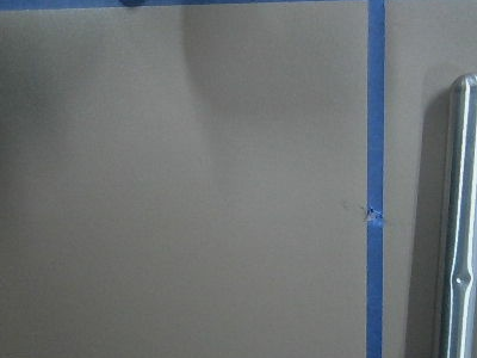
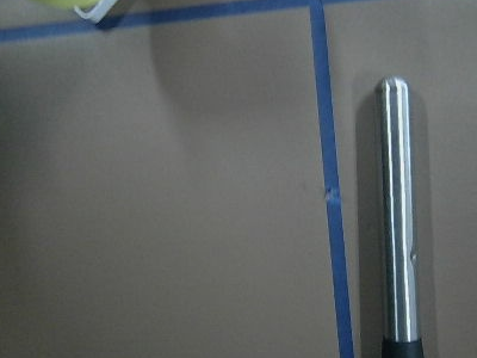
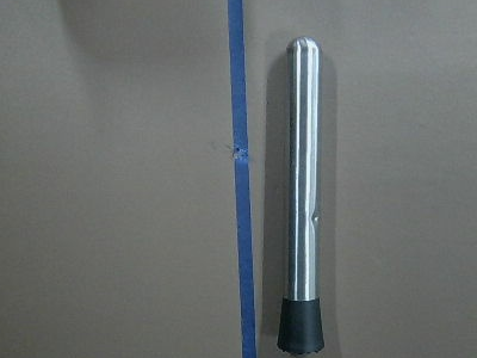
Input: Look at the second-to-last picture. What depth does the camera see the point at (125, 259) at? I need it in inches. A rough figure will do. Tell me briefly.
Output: Maybe 16 inches.
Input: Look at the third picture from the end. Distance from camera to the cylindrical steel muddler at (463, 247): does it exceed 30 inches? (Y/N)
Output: N
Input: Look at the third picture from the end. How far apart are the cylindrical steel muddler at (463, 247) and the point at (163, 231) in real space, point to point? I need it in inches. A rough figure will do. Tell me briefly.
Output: approx 7 inches
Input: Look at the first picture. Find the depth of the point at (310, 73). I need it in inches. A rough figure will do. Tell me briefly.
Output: Close to 13 inches.
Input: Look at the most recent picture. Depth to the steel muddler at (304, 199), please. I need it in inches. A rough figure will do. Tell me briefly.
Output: Its depth is about 14 inches.
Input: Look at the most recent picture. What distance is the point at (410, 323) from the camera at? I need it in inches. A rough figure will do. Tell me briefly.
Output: I'd estimate 15 inches.
